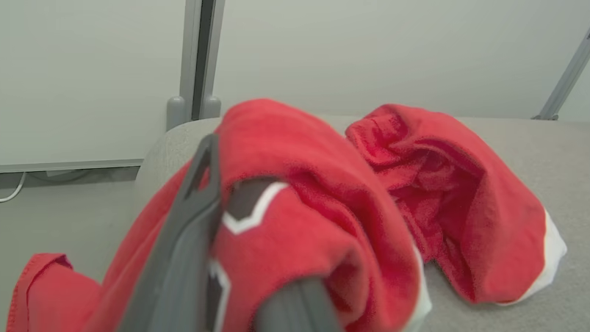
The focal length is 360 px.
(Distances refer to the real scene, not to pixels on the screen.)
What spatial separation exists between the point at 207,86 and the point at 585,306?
26.14 inches

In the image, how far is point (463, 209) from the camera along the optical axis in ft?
0.95

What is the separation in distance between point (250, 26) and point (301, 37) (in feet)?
0.39

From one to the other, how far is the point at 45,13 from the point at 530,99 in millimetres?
1325

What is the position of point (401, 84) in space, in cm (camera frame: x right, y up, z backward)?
(26.9, 21.0, -96.3)

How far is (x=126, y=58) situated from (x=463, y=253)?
2.080ft

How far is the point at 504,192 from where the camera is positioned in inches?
10.68

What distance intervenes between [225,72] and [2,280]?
0.57 meters

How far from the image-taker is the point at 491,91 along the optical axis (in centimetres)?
110.8

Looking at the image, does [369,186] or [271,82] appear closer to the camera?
[369,186]

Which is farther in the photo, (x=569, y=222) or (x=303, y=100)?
(x=303, y=100)

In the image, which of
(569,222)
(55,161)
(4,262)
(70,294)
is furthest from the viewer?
(55,161)

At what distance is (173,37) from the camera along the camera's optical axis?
663mm

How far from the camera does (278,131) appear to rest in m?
0.09

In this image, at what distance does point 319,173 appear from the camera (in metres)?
0.08

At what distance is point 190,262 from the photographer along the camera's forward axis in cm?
6.3

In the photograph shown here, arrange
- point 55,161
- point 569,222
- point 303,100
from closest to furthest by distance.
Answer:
point 569,222, point 55,161, point 303,100

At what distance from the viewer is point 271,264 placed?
6.3cm

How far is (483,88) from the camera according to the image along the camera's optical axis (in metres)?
1.09

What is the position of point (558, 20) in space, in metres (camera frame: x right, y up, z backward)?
(0.711, 0.393, -1.037)

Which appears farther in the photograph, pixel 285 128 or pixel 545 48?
pixel 545 48

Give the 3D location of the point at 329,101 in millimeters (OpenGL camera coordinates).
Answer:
(83, 160, -909)

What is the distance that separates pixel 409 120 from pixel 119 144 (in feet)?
2.17
